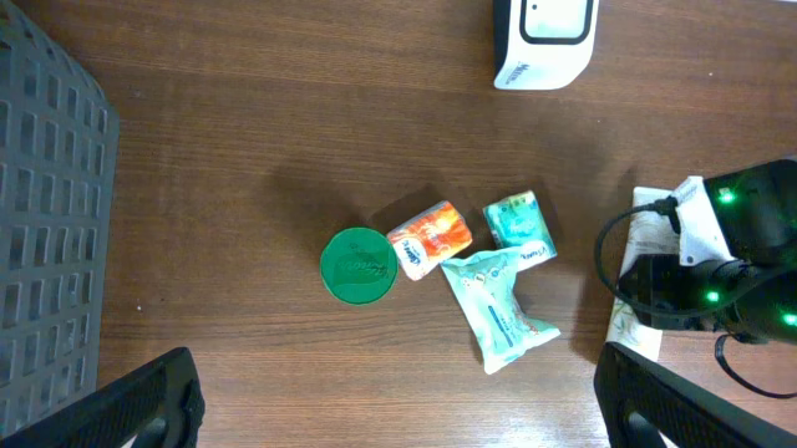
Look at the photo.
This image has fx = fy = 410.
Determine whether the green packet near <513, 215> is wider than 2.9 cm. yes
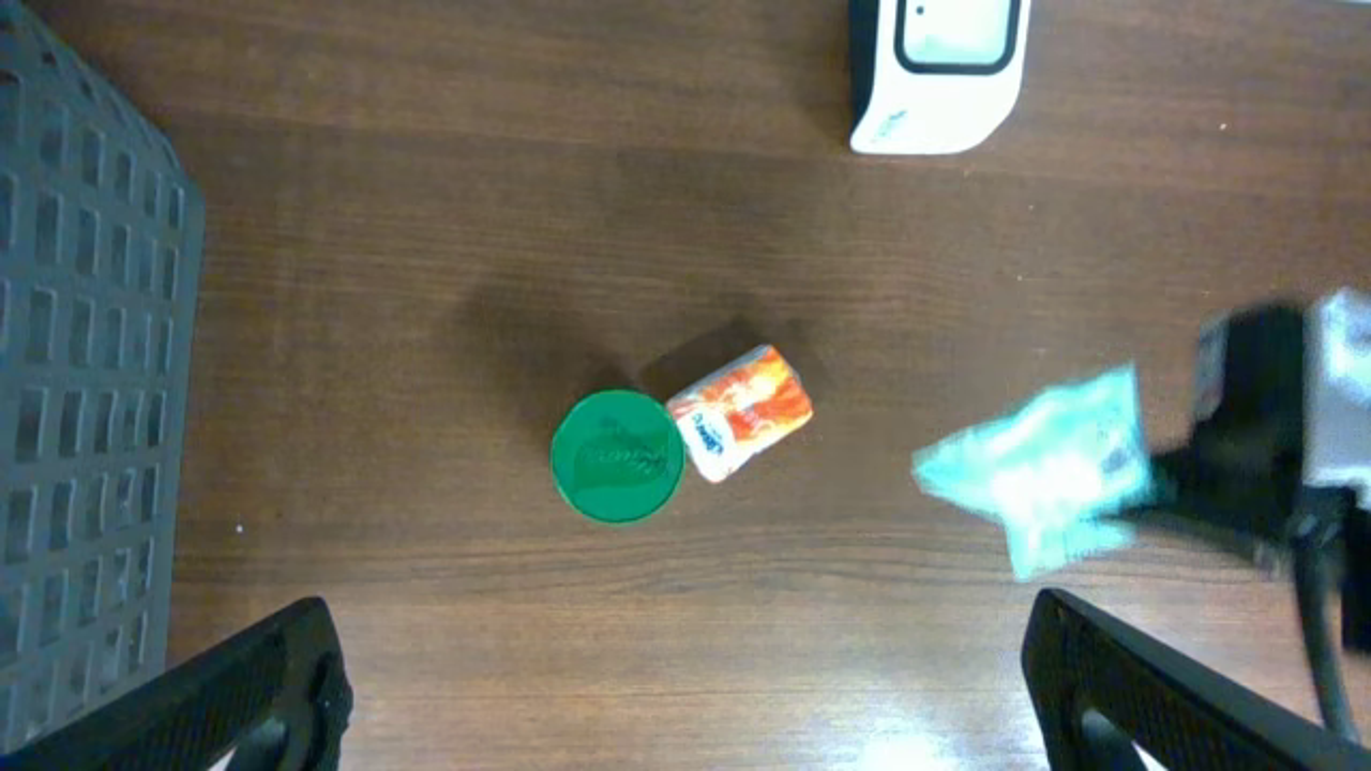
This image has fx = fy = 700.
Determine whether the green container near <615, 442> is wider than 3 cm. yes
